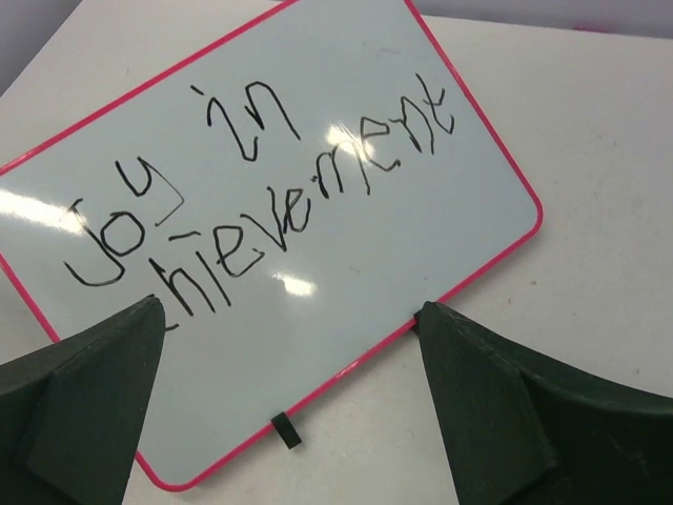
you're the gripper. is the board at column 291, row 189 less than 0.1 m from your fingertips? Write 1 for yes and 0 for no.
0
